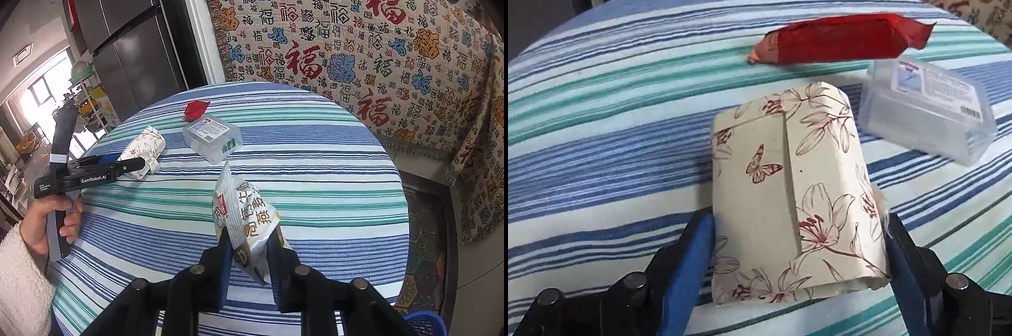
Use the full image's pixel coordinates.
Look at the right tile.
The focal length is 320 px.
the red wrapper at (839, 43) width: 3.0 cm
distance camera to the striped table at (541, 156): 14.6 cm
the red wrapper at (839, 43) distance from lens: 19.0 cm
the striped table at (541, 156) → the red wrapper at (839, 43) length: 19.8 cm
